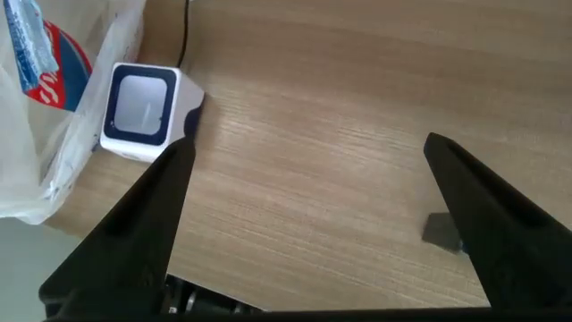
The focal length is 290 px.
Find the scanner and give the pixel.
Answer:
[141, 109]

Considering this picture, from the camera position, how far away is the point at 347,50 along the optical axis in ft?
1.25

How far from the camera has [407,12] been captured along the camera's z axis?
15.01 inches

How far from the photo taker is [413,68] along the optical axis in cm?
36.3

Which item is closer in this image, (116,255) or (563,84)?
(116,255)

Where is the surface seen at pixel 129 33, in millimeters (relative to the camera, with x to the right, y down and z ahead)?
(-203, -166, 379)

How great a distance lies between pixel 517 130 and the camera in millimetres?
331

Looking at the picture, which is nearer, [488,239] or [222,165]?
[488,239]

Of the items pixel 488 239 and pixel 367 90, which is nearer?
pixel 488 239

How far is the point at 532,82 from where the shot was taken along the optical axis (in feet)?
1.11

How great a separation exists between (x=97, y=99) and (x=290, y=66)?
0.797 ft

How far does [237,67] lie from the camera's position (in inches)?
15.61

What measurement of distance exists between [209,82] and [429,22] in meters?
0.30

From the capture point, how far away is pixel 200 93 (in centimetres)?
38.4

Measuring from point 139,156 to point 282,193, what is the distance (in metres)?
0.18

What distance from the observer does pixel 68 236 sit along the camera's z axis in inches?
14.67

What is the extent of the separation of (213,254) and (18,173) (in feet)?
0.88

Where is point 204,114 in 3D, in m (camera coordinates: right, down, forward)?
(-0.106, -0.061, 0.386)

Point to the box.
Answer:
(440, 230)
